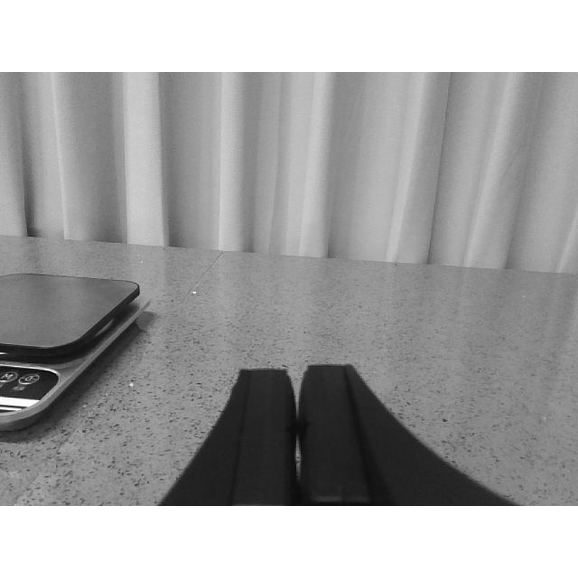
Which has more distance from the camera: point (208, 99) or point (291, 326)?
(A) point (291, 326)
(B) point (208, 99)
B
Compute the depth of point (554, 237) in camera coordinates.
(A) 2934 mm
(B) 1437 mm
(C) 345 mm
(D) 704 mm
D
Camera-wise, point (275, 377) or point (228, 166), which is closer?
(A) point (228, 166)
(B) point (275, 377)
B
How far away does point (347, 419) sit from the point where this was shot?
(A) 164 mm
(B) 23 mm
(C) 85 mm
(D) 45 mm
C
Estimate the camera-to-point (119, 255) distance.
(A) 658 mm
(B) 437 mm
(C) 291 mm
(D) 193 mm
A
